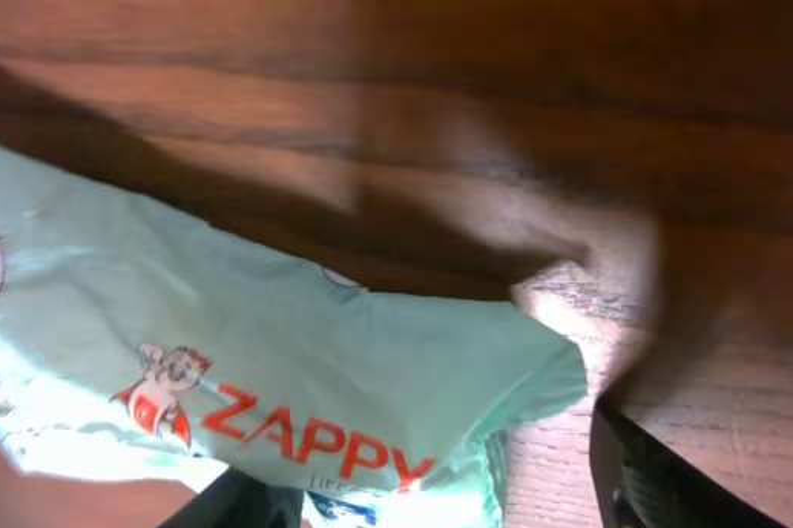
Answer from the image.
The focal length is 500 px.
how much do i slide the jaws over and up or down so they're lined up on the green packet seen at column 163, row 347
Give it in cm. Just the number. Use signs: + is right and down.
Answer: (-4.2, -2.8)
